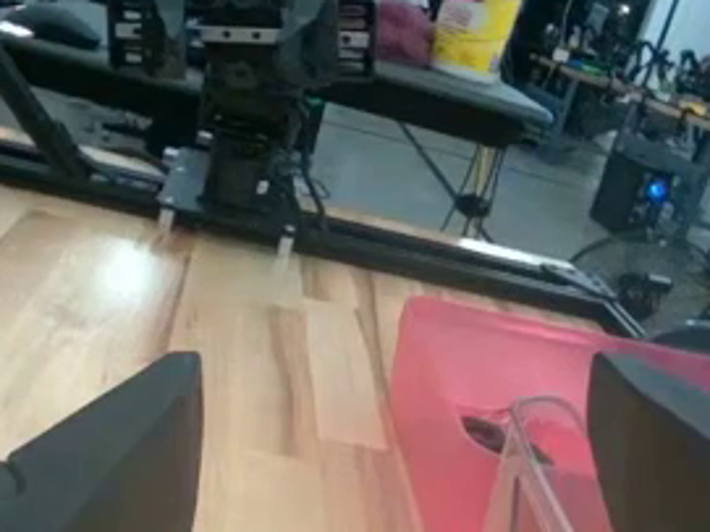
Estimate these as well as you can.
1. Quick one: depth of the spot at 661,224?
4.867 m
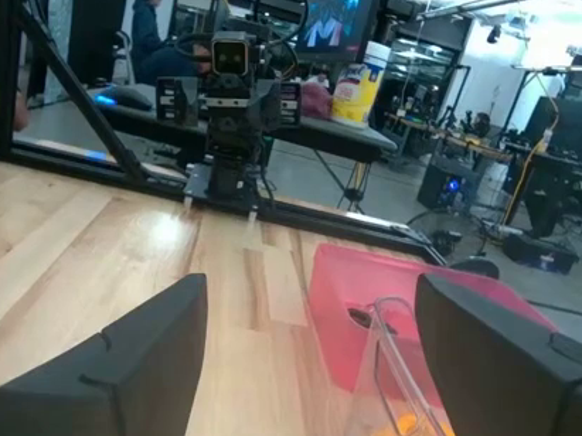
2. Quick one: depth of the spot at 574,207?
4.469 m
